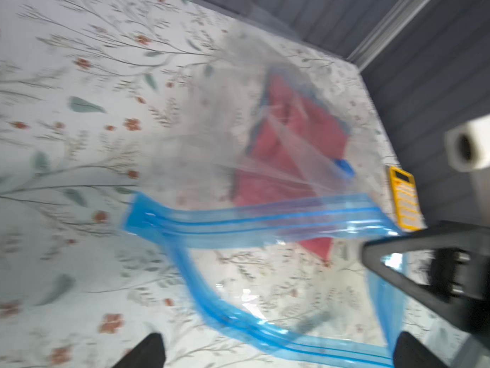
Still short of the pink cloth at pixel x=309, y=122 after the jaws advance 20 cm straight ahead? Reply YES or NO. YES
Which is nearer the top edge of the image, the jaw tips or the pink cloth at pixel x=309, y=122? the pink cloth at pixel x=309, y=122
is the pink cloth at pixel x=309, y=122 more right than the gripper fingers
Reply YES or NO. YES
